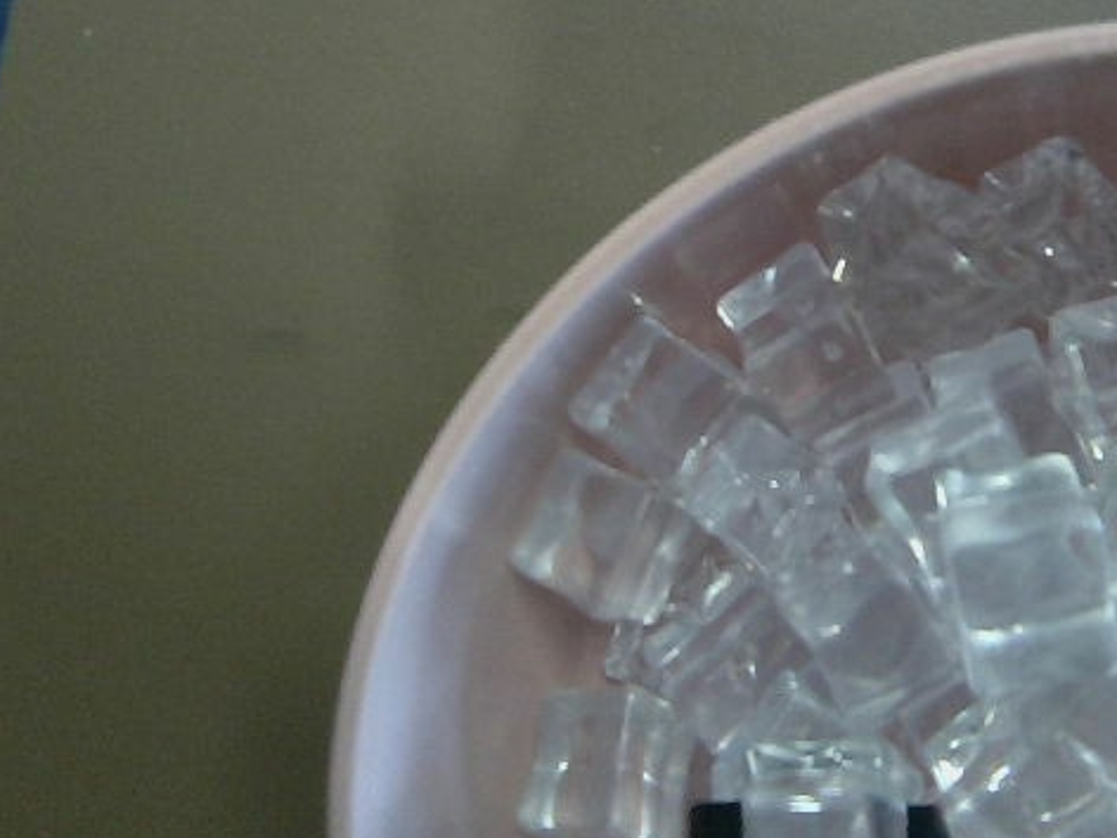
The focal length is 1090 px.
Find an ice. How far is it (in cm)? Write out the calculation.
Pixel: (607, 789)
Opposite edges: (531, 769), (687, 769)
Size in the image = 687 - 531 = 156 px
Real size ~ 2.7 cm
Distance = focal length * real size / size in the image = 1090 * 2.7 / 156 = 18.9 cm
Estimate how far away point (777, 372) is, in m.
0.179
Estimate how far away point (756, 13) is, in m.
0.218
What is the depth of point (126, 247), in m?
0.221
